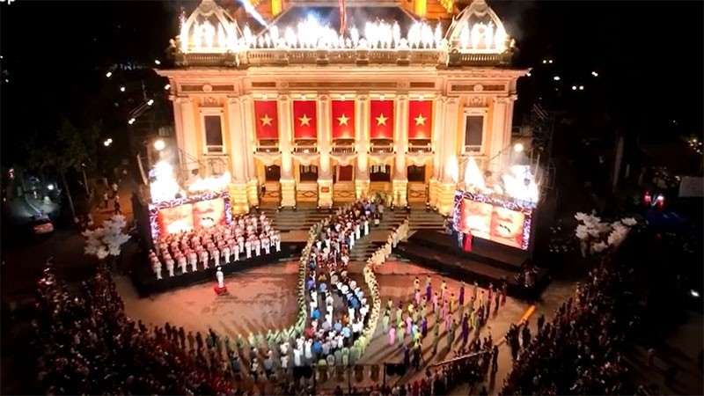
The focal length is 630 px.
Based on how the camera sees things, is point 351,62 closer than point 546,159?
Yes

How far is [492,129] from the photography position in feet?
120

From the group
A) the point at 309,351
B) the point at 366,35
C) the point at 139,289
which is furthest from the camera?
the point at 366,35

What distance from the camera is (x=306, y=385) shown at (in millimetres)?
23375

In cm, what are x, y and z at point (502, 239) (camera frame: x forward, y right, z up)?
(3309, 794, -220)

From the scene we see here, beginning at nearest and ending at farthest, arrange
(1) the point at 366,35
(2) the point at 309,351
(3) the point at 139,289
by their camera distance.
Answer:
(2) the point at 309,351 → (3) the point at 139,289 → (1) the point at 366,35

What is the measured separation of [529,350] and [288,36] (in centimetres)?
2228

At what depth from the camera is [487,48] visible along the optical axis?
3566 centimetres

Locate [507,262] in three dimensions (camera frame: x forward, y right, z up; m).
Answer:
(31.84, 7.86, -3.27)

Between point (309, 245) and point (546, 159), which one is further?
point (546, 159)

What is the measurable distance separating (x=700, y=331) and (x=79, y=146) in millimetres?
32498

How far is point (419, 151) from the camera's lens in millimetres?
37969

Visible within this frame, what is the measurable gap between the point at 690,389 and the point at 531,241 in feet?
35.7

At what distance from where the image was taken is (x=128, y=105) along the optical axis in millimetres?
49781

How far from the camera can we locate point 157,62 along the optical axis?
179 feet

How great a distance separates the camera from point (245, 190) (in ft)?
125

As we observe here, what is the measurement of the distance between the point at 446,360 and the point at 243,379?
7.98 metres

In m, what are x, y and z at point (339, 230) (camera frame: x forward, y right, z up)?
(34.00, -0.69, -1.74)

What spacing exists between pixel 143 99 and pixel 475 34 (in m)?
28.2

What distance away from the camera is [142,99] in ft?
167

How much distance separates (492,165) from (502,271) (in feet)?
26.2

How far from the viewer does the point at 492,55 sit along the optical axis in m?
35.2

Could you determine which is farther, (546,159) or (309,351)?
(546,159)
